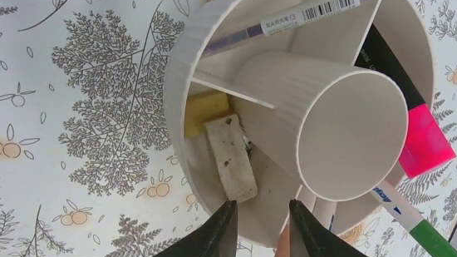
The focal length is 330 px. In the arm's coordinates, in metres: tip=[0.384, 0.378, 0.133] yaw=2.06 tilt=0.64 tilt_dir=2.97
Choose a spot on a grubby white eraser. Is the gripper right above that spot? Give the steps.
Grubby white eraser: pixel (232, 157)
Where the gripper would land: (223, 163)
Error right in the picture ≈ 0.005 m
Error up in the picture ≈ 0.004 m
Picture right, in the arm's axes = (cos(yaw), sin(yaw)) = (cos(2.06), sin(2.06)) = (-0.470, 0.883)
Picture up, in the arm's axes = (-sin(yaw), cos(yaw)) = (-0.883, -0.470)
Move = error right × picture right + error up × picture up = 0.005 × (-0.470, 0.883) + 0.004 × (-0.883, -0.470) = (-0.006, 0.003) m
Goal = tip + move = (0.384, 0.378) + (-0.006, 0.003) = (0.378, 0.381) m
Length of the move = √((-0.006)² + 0.003²) = 0.007 m
Lined up (within 0.02 m)? 0.007 < 0.02, so yes
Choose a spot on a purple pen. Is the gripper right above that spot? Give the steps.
Purple pen: pixel (316, 7)
Where the gripper would land: (223, 163)
Error right in the picture ≈ 0.038 m
Error up in the picture ≈ 0.086 m
Picture right, in the arm's axes = (cos(yaw), sin(yaw)) = (cos(2.06), sin(2.06)) = (-0.470, 0.883)
Picture up, in the arm's axes = (-sin(yaw), cos(yaw)) = (-0.883, -0.470)
Move = error right × picture right + error up × picture up = 0.038 × (-0.470, 0.883) + 0.086 × (-0.883, -0.470) = (-0.094, -0.007) m
Goal = tip + move = (0.384, 0.378) + (-0.094, -0.007) = (0.290, 0.371) m
Length of the move = √((-0.094)² + (-0.007)²) = 0.094 m
Lined up (within 0.02 m)? 0.094 ≥ 0.02, so no
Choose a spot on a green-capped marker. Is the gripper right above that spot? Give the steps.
Green-capped marker: pixel (432, 240)
Where the gripper would land: (223, 163)
Error right in the picture ≈ 0.096 m
Error up in the picture ≈ -0.033 m
Picture right, in the arm's axes = (cos(yaw), sin(yaw)) = (cos(2.06), sin(2.06)) = (-0.470, 0.883)
Picture up, in the arm's axes = (-sin(yaw), cos(yaw)) = (-0.883, -0.470)
Move = error right × picture right + error up × picture up = 0.096 × (-0.470, 0.883) + (-0.033) × (-0.883, -0.470) = (-0.016, 0.100) m
Goal = tip + move = (0.384, 0.378) + (-0.016, 0.100) = (0.368, 0.478) m
Length of the move = √((-0.016)² + 0.100²) = 0.101 m
Lined up (within 0.02 m)? 0.101 ≥ 0.02, so no
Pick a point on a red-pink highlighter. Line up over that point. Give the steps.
Red-pink highlighter: pixel (424, 140)
Where the gripper would land: (223, 163)
Error right in the picture ≈ 0.087 m
Error up in the picture ≈ 0.024 m
Picture right, in the arm's axes = (cos(yaw), sin(yaw)) = (cos(2.06), sin(2.06)) = (-0.470, 0.883)
Picture up, in the arm's axes = (-sin(yaw), cos(yaw)) = (-0.883, -0.470)
Move = error right × picture right + error up × picture up = 0.087 × (-0.470, 0.883) + 0.024 × (-0.883, -0.470) = (-0.062, 0.066) m
Goal = tip + move = (0.384, 0.378) + (-0.062, 0.066) = (0.322, 0.444) m
Length of the move = √((-0.062)² + 0.066²) = 0.091 m
Lined up already (within 0.02 m)? 0.091 ≥ 0.02, so no
